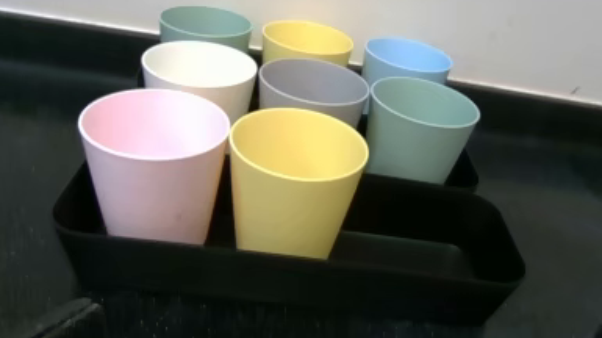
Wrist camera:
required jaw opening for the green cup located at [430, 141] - 66 millimeters
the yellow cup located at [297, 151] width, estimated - 65 millimeters
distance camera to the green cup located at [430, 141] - 328 millimeters
